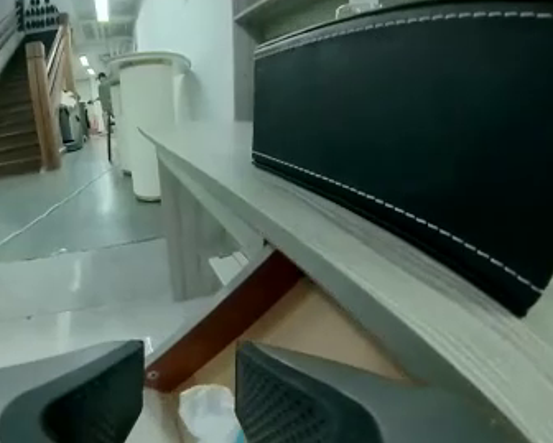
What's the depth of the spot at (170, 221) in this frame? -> 77.5 cm.
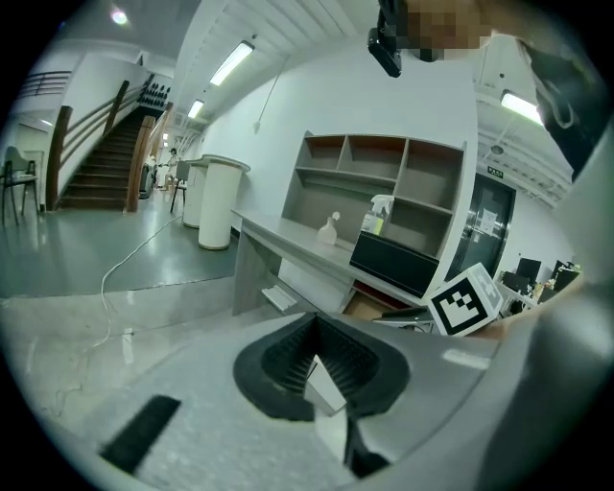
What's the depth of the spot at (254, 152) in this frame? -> 133.9 cm.
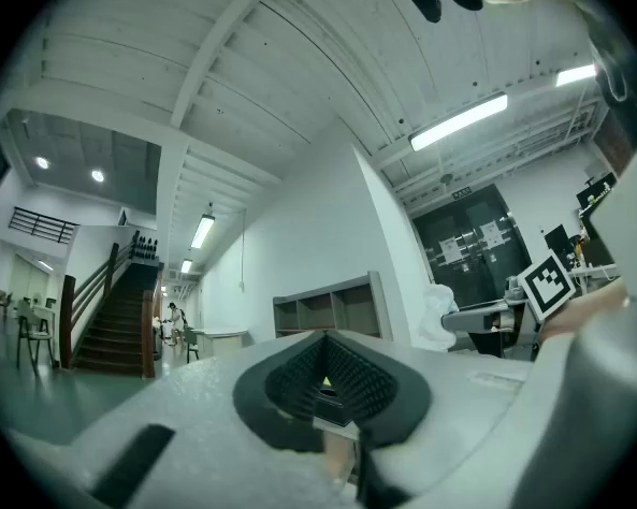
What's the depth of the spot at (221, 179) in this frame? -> 183.5 cm.
